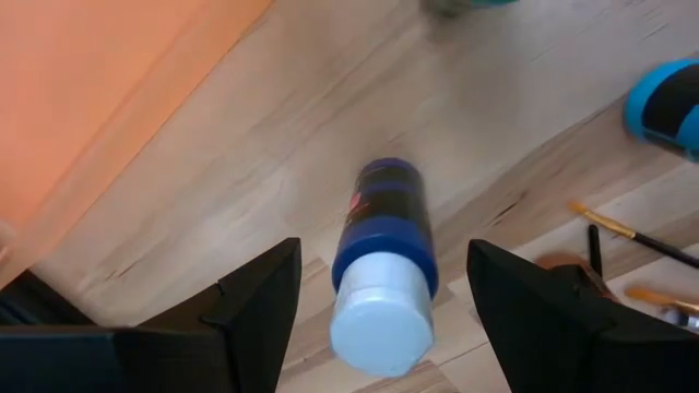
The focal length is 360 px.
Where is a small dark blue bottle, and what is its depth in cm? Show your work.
Pixel: (379, 262)
Endpoints: (333, 265), (437, 269)
Apparent size = sqrt((437 - 333)^2 + (269 - 265)^2) = 104 px
True size ≈ 3.0 cm
Distance from the camera = focal length * true size / apparent size = 360 * 3.0 / 104 = 10.4 cm
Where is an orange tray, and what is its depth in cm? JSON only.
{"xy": [99, 88], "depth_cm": 17.2}
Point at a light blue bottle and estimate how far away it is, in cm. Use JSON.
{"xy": [663, 104], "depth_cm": 13.0}
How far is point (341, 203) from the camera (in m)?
0.183
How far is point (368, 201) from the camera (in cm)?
12.6
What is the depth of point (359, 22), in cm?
14.5
